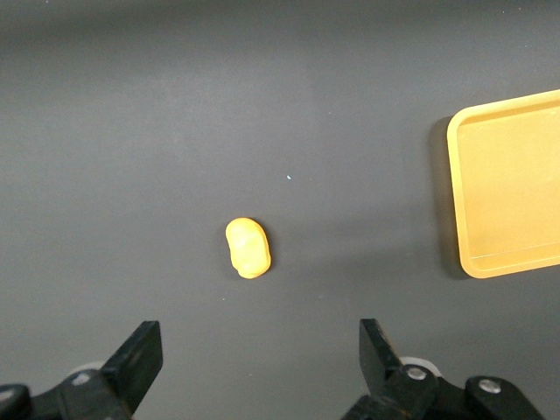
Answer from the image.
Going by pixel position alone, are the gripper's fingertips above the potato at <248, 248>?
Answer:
no
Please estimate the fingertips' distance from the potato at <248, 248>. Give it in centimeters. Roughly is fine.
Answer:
33 centimetres
